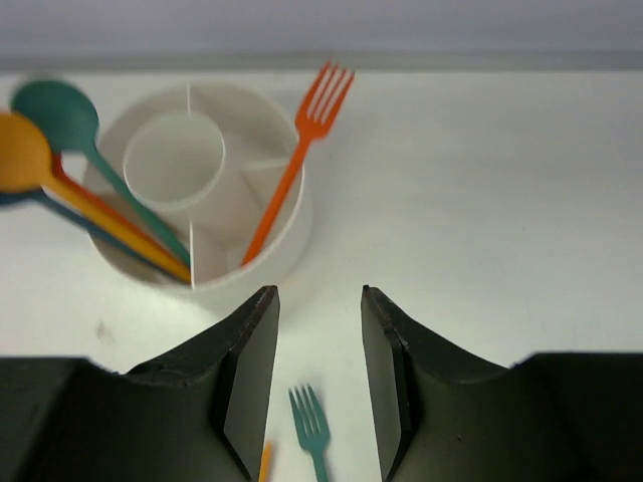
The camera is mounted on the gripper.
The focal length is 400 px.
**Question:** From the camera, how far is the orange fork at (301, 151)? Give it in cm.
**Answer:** 23.9 centimeters

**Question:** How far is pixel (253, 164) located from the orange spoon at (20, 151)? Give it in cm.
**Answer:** 13.0 centimeters

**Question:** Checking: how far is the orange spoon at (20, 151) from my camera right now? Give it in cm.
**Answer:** 21.8 centimeters

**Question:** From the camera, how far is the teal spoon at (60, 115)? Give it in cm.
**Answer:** 22.9 centimeters

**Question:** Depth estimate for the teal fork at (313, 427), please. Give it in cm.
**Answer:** 28.7 centimeters

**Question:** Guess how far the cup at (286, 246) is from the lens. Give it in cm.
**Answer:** 25.5 centimeters

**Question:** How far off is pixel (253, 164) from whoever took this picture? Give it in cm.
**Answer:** 25.4 centimeters

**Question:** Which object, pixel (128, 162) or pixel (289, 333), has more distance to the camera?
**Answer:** pixel (289, 333)

